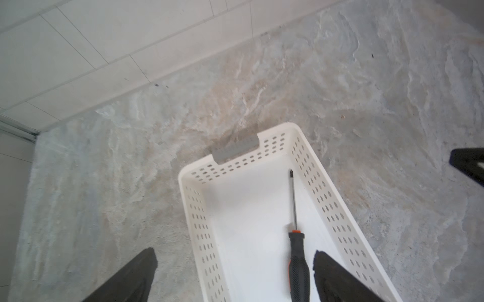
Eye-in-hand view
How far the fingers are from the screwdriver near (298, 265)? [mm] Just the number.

217

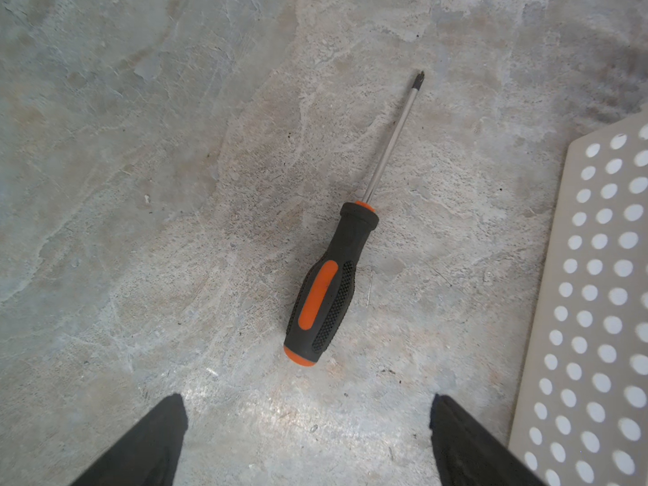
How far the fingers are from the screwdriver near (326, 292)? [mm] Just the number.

77

